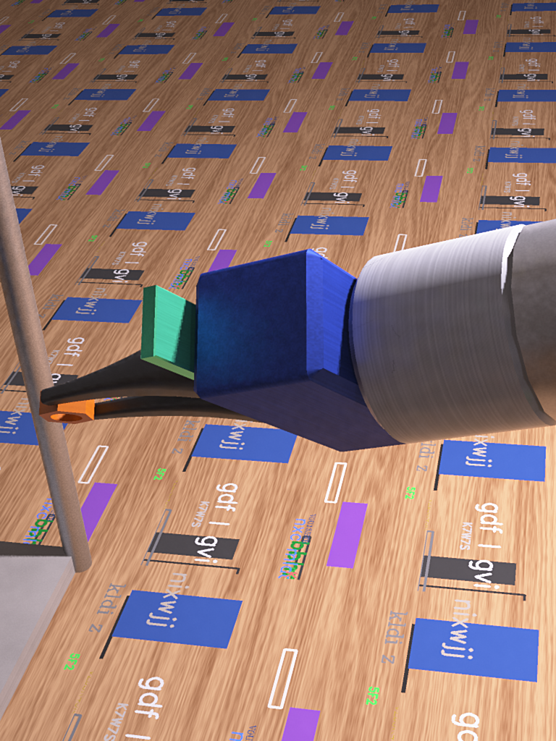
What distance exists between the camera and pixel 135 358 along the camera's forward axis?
0.42 metres

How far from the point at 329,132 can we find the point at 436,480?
0.71 m

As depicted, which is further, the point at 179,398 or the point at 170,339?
the point at 179,398

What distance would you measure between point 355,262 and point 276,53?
2.229ft

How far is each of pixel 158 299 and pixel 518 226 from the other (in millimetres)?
116

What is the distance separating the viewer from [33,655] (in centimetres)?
75.9

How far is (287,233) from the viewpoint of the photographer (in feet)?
4.07

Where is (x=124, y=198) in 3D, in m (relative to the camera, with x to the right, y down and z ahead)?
(-0.176, -0.198, 1.346)

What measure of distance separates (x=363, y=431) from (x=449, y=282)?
0.08 meters

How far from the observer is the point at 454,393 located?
14.13 inches

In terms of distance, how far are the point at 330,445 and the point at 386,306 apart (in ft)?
0.30

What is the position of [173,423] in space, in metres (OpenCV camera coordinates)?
(-0.086, 0.044, 0.964)

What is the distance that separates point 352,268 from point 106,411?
0.72 meters

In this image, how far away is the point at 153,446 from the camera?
3.082ft

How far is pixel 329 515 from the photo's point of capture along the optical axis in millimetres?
853

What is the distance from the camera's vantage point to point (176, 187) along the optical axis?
136.1cm

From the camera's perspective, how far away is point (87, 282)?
46.53 inches

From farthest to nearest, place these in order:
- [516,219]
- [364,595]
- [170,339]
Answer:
[516,219], [364,595], [170,339]

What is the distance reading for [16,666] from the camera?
73.4 cm

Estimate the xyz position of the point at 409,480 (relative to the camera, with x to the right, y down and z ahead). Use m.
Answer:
(0.099, 0.083, 0.879)

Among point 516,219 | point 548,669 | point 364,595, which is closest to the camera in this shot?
point 548,669

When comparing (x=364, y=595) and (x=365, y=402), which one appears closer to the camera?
(x=365, y=402)

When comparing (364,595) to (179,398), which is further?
(364,595)
